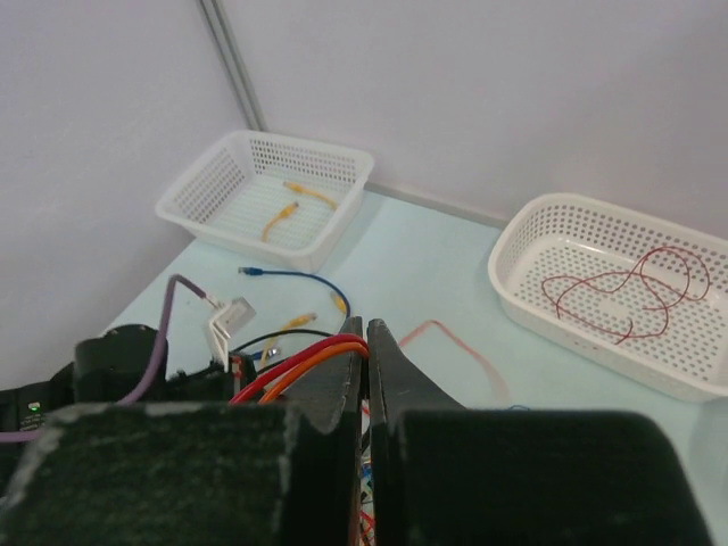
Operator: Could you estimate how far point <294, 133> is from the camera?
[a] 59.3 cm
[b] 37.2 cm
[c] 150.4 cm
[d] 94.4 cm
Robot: [d] 94.4 cm
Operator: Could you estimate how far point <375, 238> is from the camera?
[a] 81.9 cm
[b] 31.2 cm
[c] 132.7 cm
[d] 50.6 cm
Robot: [a] 81.9 cm
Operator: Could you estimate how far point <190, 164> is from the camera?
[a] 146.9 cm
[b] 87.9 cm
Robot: [b] 87.9 cm
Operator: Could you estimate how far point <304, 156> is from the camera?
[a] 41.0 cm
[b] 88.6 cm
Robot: [b] 88.6 cm
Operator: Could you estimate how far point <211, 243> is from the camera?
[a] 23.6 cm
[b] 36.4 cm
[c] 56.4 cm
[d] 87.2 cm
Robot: [d] 87.2 cm
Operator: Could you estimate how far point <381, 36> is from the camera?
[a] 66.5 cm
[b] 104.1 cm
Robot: [a] 66.5 cm
